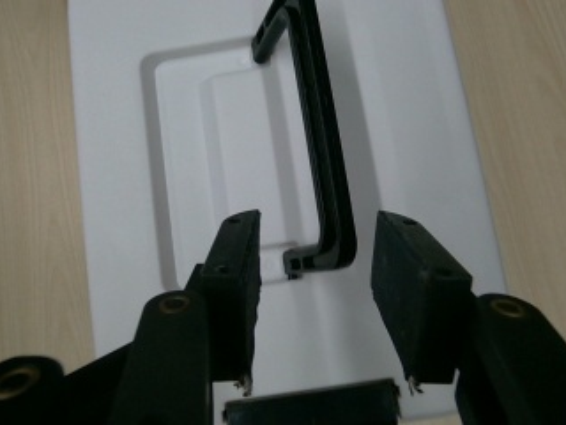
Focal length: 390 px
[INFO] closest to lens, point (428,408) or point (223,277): point (223,277)
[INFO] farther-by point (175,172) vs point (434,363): 9.4 centimetres
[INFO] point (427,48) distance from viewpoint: 16.6 centimetres
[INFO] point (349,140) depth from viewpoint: 16.4 centimetres
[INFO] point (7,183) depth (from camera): 31.7 centimetres
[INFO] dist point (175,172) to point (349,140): 7.7 centimetres
